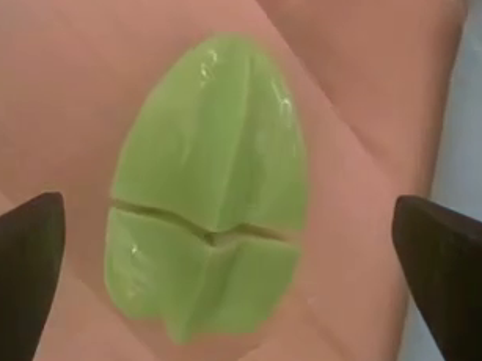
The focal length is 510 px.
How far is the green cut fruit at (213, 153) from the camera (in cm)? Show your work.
Real span ≈ 7.5 cm
Edge pixels: (195, 333), (225, 36)
Span in the image = √((225 - 195)² + (333 - 36)²) = 299 px
Distance = focal length × real span / span in the image = 510 × 7.5 / 299 = 12.8 cm
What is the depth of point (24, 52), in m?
0.146
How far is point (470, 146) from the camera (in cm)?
15.8
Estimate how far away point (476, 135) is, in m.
0.158
